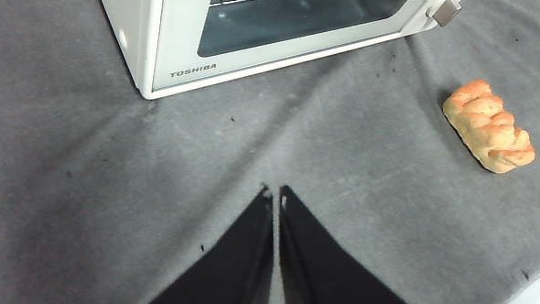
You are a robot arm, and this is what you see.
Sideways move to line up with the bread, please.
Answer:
9.2 inches right.
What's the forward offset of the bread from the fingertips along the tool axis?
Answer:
I'd say 11.0 inches.
